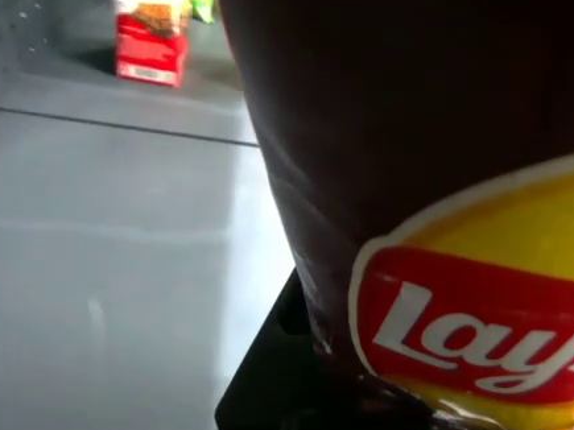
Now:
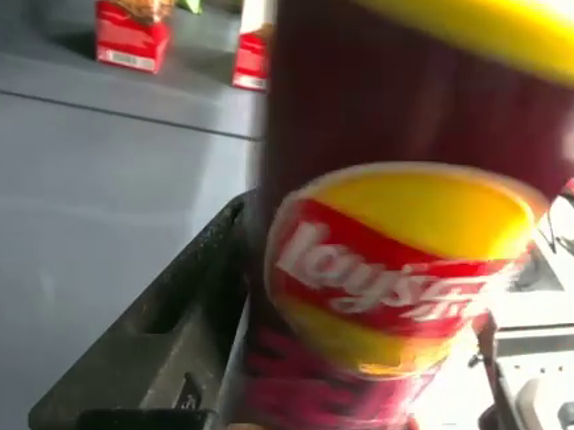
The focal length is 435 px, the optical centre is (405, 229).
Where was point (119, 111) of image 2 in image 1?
[145, 127]
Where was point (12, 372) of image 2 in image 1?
[72, 403]
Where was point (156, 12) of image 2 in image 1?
[176, 24]
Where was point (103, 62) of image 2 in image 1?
[124, 78]
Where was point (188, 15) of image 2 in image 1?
[200, 25]
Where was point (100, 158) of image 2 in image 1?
[132, 177]
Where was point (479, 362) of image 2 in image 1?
hidden
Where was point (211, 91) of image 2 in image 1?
[232, 101]
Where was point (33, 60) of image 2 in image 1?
[56, 78]
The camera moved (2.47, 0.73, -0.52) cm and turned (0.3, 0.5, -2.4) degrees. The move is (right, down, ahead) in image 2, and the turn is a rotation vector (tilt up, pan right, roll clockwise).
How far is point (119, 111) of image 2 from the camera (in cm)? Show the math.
Match in image 1: (145, 127)
Lens distortion: small
Corrected for the turn = (145, 127) rotated by (-0.3, -0.5, 2.4) degrees = (145, 118)
Disparity in x = 145 - 119 = 26 px
Pixels from centre = 145 - 405 = -260 px
Depth = (focal length * move right - pixels from centre * move ahead) / disparity = (435 * 2.47 - (-260) * (-0.52)) / 26 = (1074.45 - 135.2) / 26 = 939.25 / 26 = 36.1 cm
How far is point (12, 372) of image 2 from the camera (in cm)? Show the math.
Match in image 1: (72, 403)
Lens distortion: too large to triangulate
Depth by eye: about 19.0 cm
